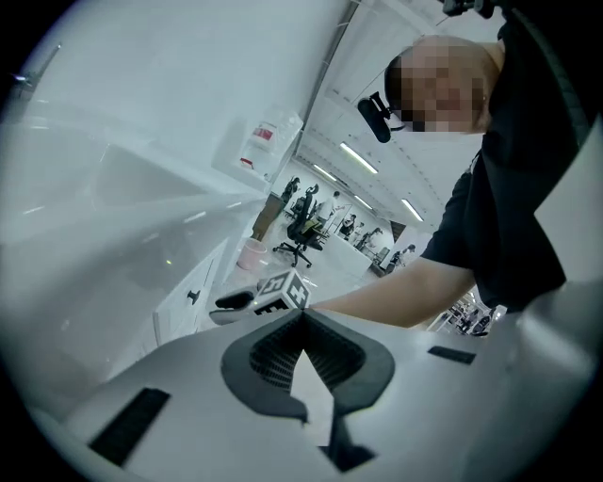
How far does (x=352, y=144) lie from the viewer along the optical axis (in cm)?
329.4

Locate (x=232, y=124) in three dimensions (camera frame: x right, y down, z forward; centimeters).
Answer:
(-47.8, -78.6, 74.9)

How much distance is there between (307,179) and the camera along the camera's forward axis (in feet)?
18.810

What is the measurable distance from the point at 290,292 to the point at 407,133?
10.423 ft

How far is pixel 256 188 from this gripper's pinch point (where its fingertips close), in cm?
83.5

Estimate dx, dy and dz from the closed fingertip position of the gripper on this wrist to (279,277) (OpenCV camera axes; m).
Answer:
(-0.049, 0.012, 0.134)

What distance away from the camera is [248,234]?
1018 millimetres

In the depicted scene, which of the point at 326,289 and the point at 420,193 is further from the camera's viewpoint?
the point at 420,193

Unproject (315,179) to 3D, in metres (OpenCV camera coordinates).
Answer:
(0.522, -2.601, 5.758)

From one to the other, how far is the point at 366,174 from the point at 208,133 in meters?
5.015

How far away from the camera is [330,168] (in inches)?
216.52

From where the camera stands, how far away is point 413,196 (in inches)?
147.03

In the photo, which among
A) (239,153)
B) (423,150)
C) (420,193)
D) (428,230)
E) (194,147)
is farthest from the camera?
(428,230)

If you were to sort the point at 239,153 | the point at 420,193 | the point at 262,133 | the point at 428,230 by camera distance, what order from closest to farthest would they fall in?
the point at 262,133, the point at 239,153, the point at 420,193, the point at 428,230

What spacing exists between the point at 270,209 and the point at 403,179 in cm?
374.7

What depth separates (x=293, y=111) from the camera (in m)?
0.717

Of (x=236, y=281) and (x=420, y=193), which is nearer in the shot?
(x=236, y=281)

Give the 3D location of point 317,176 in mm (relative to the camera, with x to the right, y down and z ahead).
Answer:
(646, -2739, 5765)

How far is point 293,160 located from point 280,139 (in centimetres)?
559.6

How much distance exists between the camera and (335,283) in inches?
95.43

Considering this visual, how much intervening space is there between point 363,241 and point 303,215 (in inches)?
164.77

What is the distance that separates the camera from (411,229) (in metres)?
5.149

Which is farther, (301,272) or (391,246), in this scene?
(391,246)

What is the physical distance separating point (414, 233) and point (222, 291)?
6598mm

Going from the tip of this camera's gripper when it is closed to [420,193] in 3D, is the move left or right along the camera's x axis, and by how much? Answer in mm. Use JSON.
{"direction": "right", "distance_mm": 3345}

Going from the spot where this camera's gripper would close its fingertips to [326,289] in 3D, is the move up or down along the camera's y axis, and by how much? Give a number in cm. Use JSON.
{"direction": "down", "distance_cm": 67.4}

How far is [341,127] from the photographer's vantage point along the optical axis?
283.9 centimetres
